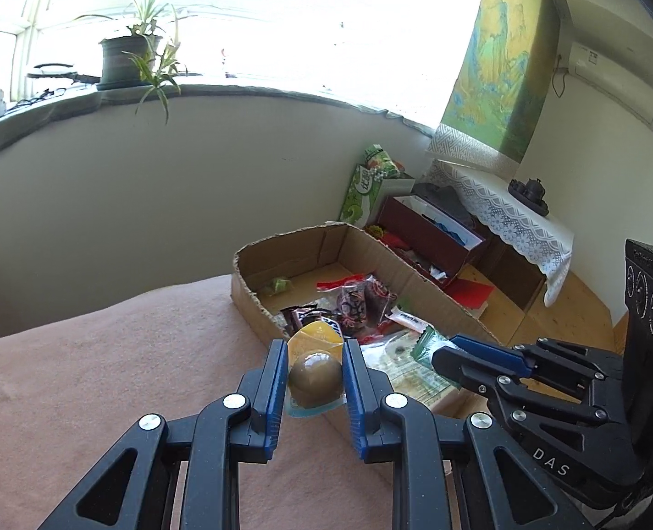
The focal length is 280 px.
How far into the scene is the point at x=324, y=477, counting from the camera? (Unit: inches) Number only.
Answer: 6.7
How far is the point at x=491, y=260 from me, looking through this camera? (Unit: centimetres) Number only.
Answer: 127.4
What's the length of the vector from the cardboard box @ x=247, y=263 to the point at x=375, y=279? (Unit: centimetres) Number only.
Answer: 13.8
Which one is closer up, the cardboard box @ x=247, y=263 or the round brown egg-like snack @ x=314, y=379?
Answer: round brown egg-like snack
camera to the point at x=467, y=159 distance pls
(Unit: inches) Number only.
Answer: 47.4
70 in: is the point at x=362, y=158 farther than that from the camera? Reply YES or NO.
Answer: NO
